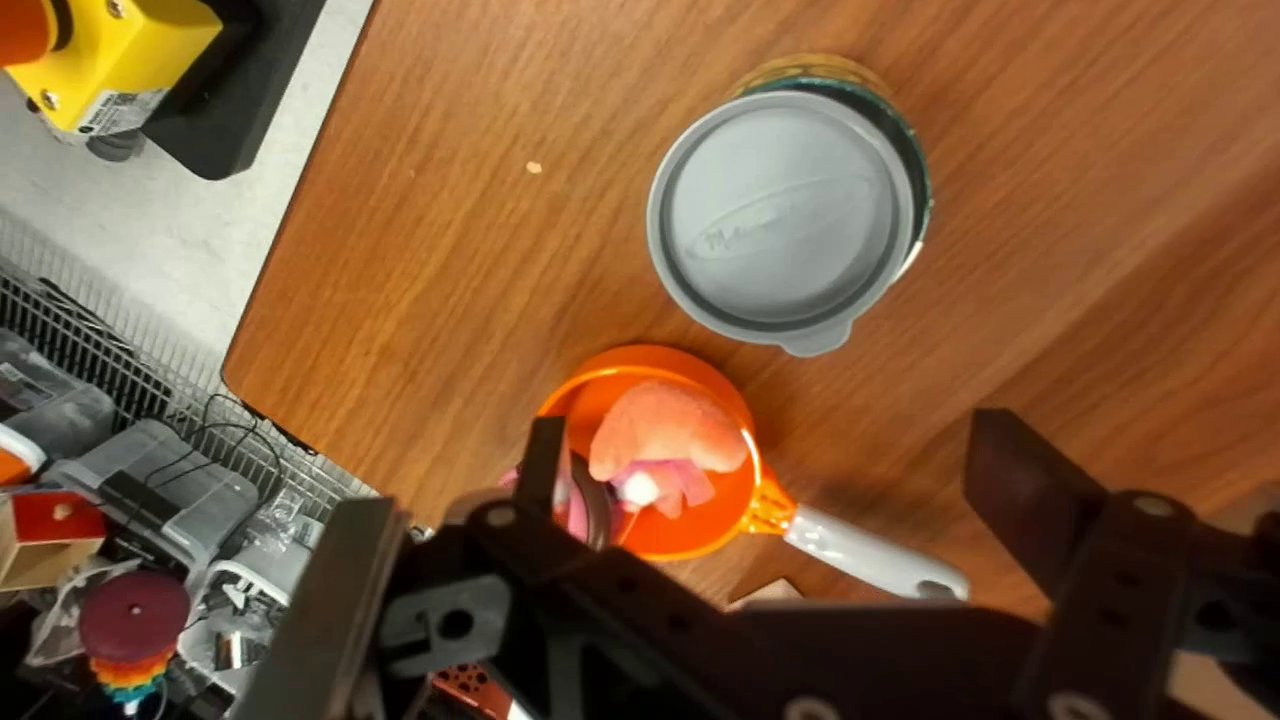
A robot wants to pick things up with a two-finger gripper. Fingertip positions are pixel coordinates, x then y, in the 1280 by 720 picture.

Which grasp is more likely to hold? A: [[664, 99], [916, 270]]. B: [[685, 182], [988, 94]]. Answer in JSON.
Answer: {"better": "A", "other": "finger_hits_object"}

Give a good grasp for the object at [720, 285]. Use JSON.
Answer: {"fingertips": [[643, 161], [951, 213]]}

